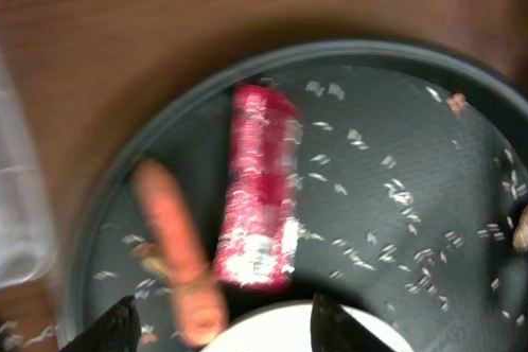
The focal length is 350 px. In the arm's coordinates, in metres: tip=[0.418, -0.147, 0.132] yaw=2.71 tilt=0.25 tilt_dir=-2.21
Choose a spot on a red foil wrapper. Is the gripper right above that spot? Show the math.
Red foil wrapper: pixel (258, 186)
Going straight down, the gripper lands at: (215, 198)
Offset right in the picture ~ 0.025 m
Offset up in the picture ~ 0.012 m
Picture right, in the arm's axes = (cos(yaw), sin(yaw)) = (cos(2.71), sin(2.71)) = (-0.908, 0.418)
Picture up, in the arm's axes = (-sin(yaw), cos(yaw)) = (-0.418, -0.908)
Move = offset right * picture right + offset up * picture up = 0.025 * (-0.908, 0.418) + 0.012 * (-0.418, -0.908) = (-0.028, 0.000) m
Goal = tip + move = (0.418, -0.147) + (-0.028, 0.000) = (0.390, -0.147) m
Distance to move = sqrt((-0.028)**2 + 0.000**2) = 0.028 m
Lined up (within 0.02 m)? 0.028 >= 0.02, so no
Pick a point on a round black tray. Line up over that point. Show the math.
Round black tray: pixel (418, 138)
Going straight down, the gripper lands at: (215, 198)
Offset right in the picture ~ 0.134 m
Offset up in the picture ~ 0.040 m
Picture right, in the arm's axes = (cos(yaw), sin(yaw)) = (cos(2.71), sin(2.71)) = (-0.908, 0.418)
Picture up, in the arm's axes = (-sin(yaw), cos(yaw)) = (-0.418, -0.908)
Move = offset right * picture right + offset up * picture up = 0.134 * (-0.908, 0.418) + 0.040 * (-0.418, -0.908) = (-0.138, 0.020) m
Goal = tip + move = (0.418, -0.147) + (-0.138, 0.020) = (0.280, -0.127) m
Distance to move = sqrt((-0.138)**2 + 0.020**2) = 0.139 m
Lined up to begin with (within 0.02 m)? 0.139 >= 0.02, so no
